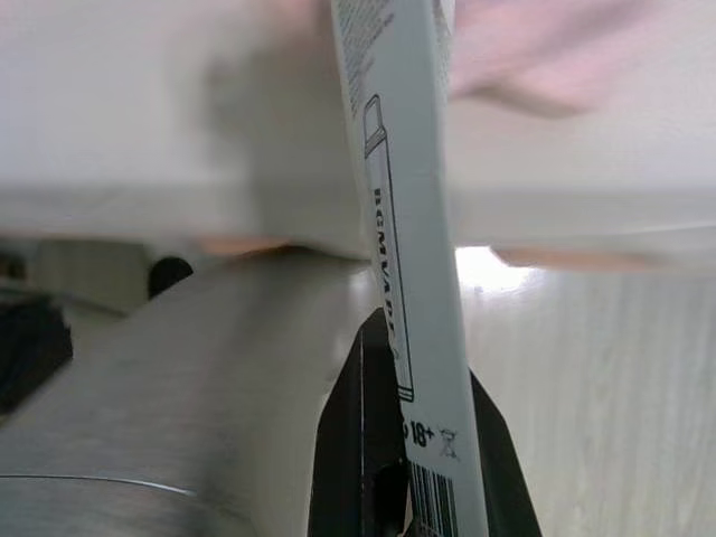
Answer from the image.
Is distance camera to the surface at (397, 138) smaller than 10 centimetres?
Yep.
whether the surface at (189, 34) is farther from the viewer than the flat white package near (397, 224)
Yep.
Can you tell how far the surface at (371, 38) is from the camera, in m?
Approximately 0.06 metres.
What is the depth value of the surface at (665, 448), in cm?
59 centimetres or so.
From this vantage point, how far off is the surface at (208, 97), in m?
0.16 metres from the camera.
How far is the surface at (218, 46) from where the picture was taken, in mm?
Around 155 millimetres.
